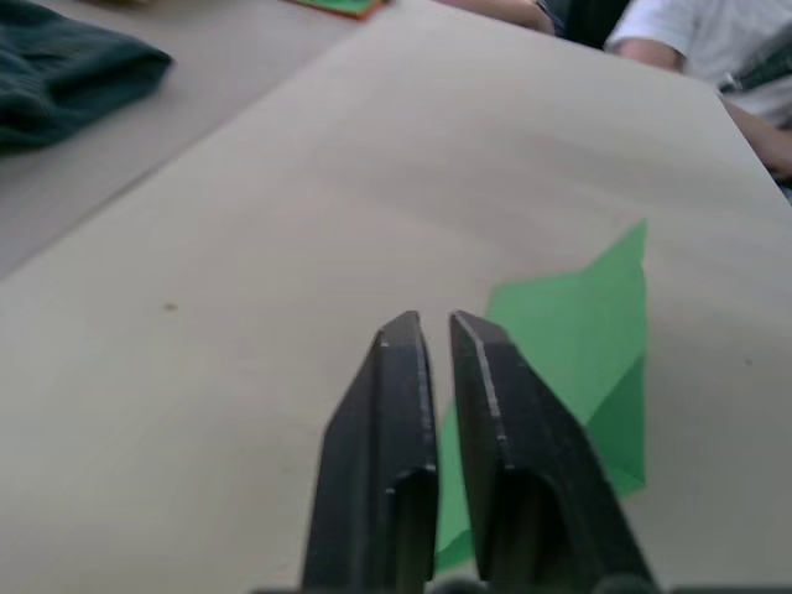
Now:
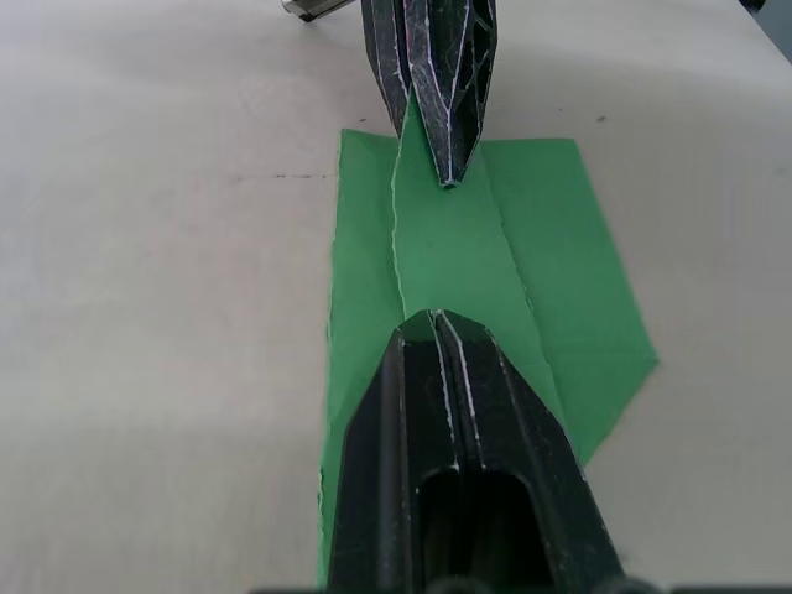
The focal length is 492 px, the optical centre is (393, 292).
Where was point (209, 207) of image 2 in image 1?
hidden
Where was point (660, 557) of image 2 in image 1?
out of view
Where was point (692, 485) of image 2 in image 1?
out of view
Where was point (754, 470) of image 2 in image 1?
out of view
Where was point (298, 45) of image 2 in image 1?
[541, 257]
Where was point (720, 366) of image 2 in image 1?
out of view
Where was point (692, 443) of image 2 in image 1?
out of view
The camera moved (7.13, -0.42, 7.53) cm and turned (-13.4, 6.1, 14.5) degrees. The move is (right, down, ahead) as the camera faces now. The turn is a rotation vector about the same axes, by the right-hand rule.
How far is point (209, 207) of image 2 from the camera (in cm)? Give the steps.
Match in image 1: hidden, so can't triangulate
Depth by eye: about 13.0 cm
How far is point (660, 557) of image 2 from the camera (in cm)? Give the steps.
Match in image 1: out of view, so can't triangulate
Depth by eye: about 8.8 cm
